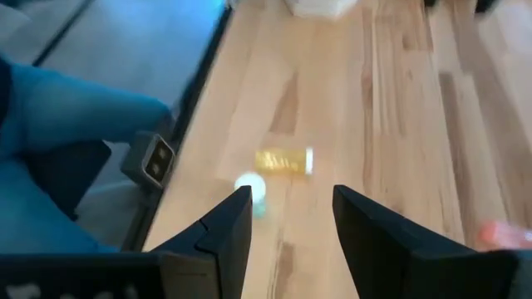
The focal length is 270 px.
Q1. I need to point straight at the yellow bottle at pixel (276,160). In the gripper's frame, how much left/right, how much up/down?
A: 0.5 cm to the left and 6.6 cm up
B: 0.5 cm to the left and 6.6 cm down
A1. B

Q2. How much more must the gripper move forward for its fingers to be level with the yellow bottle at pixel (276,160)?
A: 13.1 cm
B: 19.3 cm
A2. B

